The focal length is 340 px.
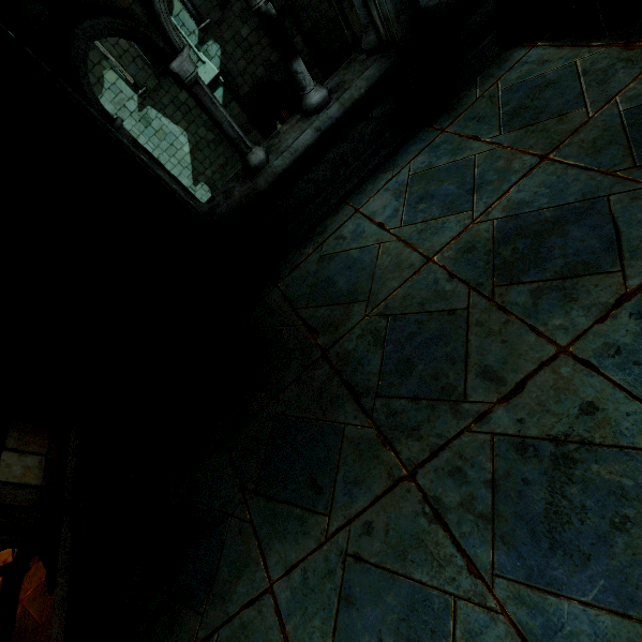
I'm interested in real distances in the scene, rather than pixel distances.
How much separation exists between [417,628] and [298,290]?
3122 millimetres

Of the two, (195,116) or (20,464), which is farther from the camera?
(195,116)

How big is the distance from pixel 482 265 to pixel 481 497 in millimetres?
1834

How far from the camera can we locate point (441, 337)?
9.40 feet

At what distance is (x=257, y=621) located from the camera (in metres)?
2.50

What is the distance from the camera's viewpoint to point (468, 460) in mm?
2322

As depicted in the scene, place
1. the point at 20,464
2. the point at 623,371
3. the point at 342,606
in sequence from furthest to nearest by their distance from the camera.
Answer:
the point at 20,464
the point at 342,606
the point at 623,371

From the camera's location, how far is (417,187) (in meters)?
3.91

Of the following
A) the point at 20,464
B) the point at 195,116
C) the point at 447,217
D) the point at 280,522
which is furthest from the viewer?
the point at 195,116

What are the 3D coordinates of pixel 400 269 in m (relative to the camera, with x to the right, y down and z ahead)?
(0.79, -0.51, 3.45)

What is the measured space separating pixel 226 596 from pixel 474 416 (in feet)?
7.90

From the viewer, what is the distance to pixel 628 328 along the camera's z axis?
2.23 metres

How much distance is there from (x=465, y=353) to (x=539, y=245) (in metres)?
1.08

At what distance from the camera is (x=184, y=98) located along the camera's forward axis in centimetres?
1244

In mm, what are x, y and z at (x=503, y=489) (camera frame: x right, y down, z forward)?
(1133, 1049, 2150)

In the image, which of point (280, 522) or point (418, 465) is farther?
point (280, 522)

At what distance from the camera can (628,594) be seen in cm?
169

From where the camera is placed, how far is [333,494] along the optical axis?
105 inches

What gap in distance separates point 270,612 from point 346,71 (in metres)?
5.39

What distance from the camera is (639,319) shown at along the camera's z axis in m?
2.22

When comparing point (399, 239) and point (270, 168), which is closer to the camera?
point (399, 239)

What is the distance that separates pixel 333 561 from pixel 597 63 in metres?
5.07

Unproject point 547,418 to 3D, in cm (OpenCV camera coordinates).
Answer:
(144, 62, 221)
